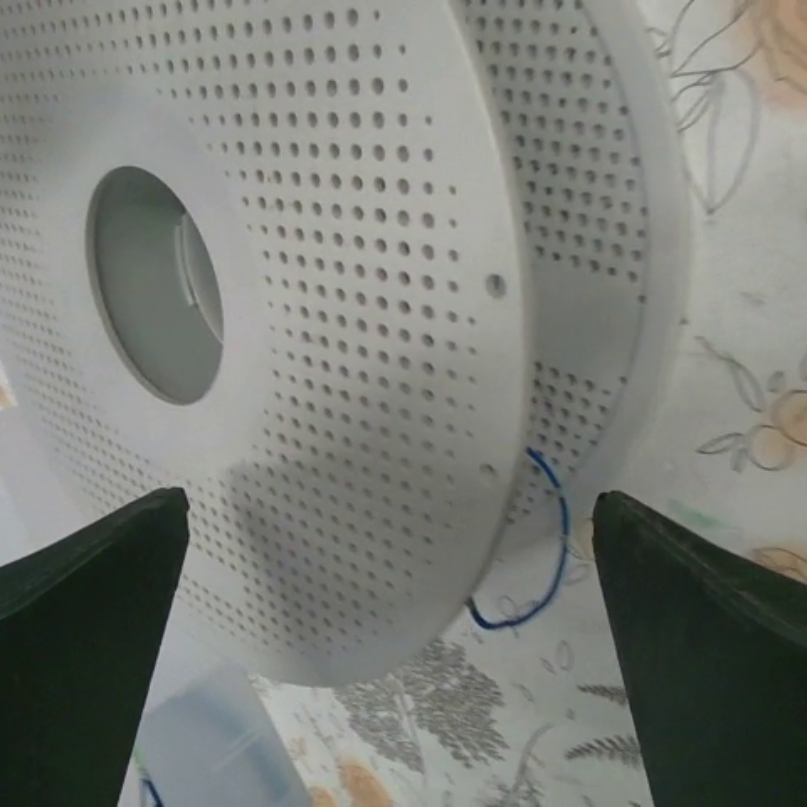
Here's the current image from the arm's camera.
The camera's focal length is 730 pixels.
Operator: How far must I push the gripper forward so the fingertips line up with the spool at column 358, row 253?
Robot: 0.013 m
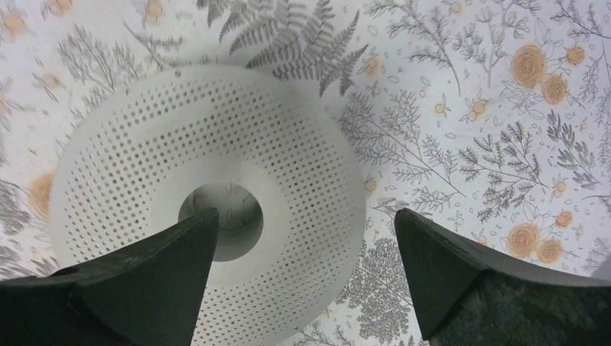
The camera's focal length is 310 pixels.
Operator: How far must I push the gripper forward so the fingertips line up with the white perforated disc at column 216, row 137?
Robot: 0.062 m
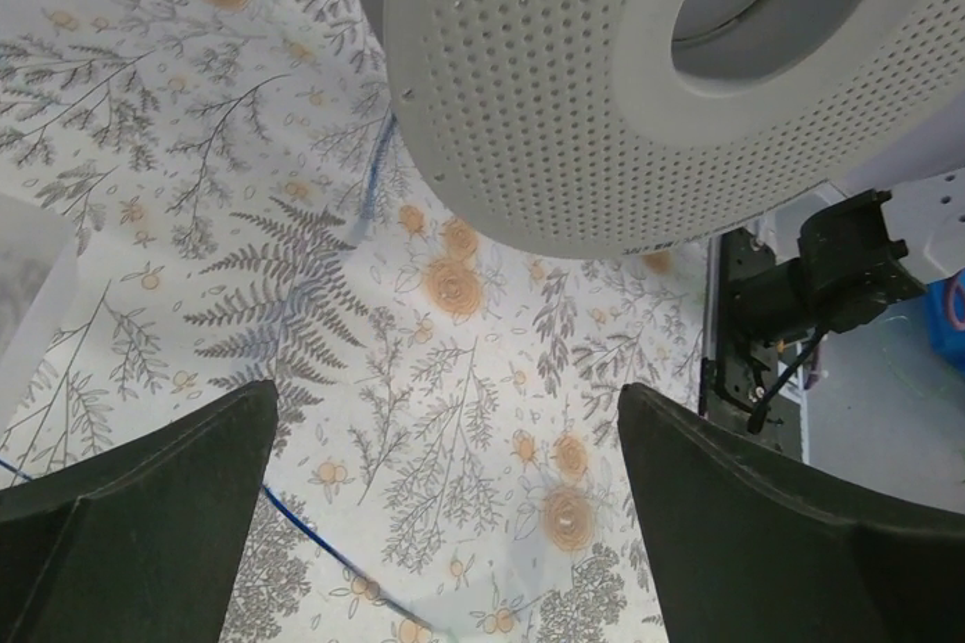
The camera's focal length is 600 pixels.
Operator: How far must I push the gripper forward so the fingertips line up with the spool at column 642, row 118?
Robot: 0.064 m
